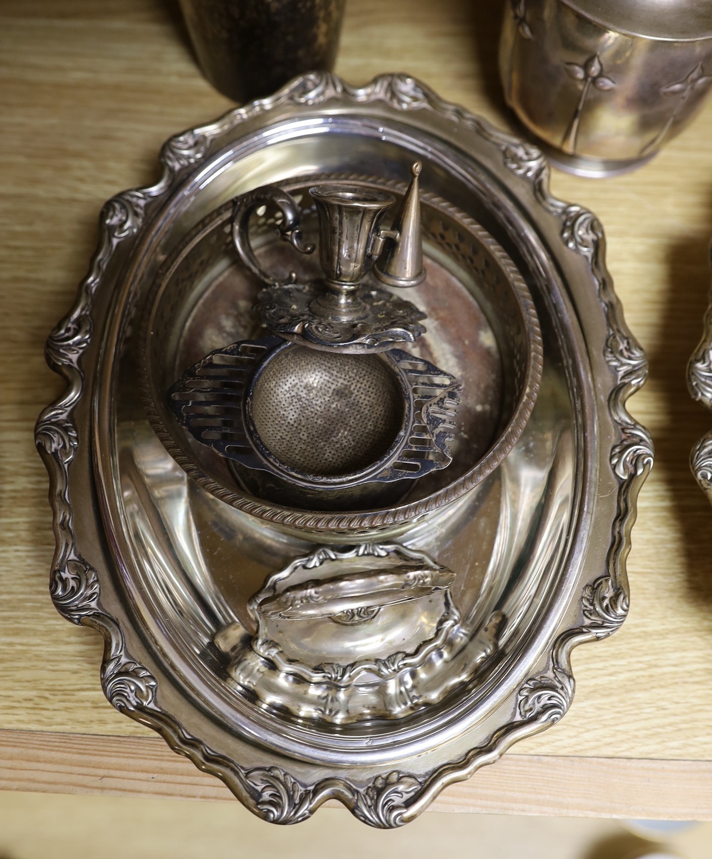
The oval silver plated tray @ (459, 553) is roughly 239 millimeters across.
